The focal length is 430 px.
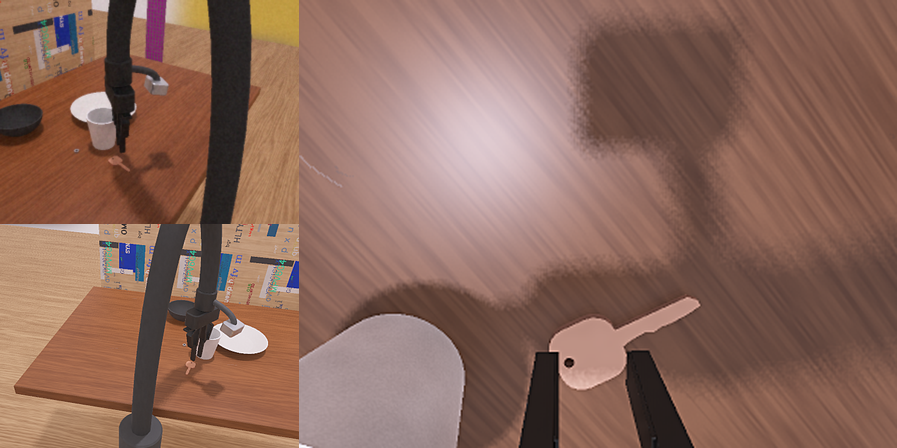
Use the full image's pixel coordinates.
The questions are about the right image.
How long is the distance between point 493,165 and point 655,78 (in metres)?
0.063

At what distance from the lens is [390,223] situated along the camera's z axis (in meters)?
0.150

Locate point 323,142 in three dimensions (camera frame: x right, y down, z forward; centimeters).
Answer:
(-9.4, -2.8, 14.1)

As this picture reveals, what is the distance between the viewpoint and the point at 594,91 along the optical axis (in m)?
0.145

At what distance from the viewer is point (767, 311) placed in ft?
0.557

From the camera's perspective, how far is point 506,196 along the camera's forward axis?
15.1 cm

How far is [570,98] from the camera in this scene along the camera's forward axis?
0.145 metres

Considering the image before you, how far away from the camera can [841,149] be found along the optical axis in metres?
0.157

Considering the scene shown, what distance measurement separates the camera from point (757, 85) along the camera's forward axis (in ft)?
0.490

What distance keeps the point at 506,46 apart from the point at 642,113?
0.051 metres

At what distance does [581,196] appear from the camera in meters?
0.153

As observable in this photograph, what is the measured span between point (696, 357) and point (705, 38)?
0.384 feet

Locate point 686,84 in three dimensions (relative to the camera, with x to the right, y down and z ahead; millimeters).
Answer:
(30, -48, 147)

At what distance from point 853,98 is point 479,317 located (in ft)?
0.508
